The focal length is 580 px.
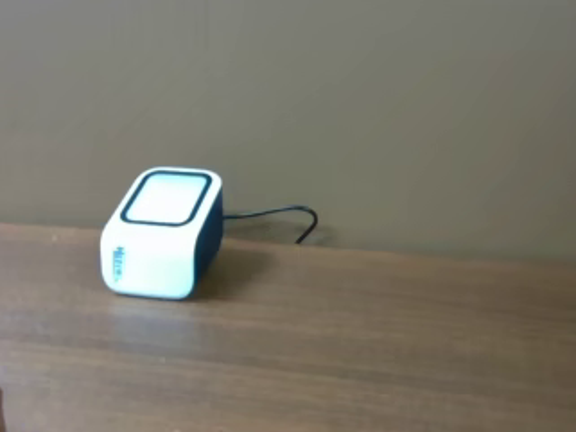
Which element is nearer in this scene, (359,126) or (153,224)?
(153,224)

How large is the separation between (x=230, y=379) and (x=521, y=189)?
353mm

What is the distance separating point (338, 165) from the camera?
0.61 meters

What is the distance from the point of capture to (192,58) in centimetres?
60.7

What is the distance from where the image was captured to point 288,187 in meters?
0.64

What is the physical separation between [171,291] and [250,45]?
0.828 feet

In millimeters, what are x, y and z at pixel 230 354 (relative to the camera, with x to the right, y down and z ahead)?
(-44, 108, 450)

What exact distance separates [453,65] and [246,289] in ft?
0.94

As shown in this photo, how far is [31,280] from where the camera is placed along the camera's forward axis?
1.881 feet

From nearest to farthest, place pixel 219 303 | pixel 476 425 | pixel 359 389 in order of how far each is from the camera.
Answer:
1. pixel 476 425
2. pixel 359 389
3. pixel 219 303

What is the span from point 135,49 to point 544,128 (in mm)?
416

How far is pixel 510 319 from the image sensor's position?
0.49 m

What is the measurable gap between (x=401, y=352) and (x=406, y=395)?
54 mm

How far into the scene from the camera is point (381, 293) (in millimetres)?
536

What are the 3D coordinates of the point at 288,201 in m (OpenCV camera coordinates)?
(0.001, -0.015, 0.641)

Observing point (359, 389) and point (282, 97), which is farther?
point (282, 97)

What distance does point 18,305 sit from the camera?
528mm

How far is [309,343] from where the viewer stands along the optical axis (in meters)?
0.46

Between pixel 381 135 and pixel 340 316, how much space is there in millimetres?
199

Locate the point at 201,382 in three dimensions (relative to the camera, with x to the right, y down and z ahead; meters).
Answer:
(-0.061, 0.120, 0.417)

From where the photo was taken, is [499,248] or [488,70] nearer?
[488,70]

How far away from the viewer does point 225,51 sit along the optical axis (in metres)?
0.60

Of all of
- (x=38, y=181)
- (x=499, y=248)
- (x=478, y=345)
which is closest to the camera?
(x=478, y=345)
